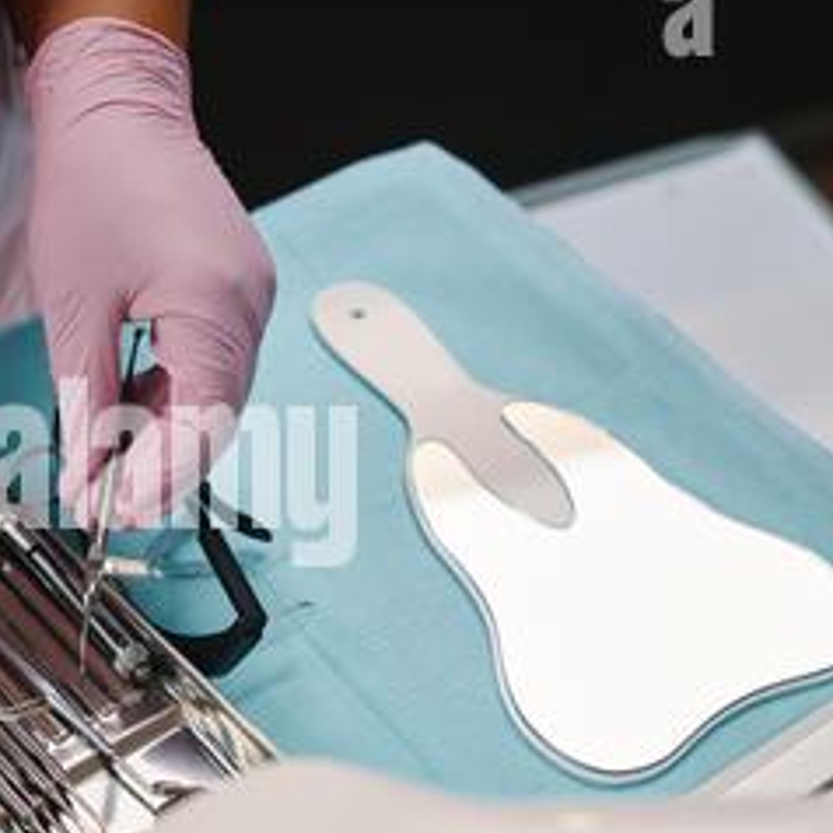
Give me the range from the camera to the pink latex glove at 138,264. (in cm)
about 103.7 cm
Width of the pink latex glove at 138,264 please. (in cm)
about 8.5 cm
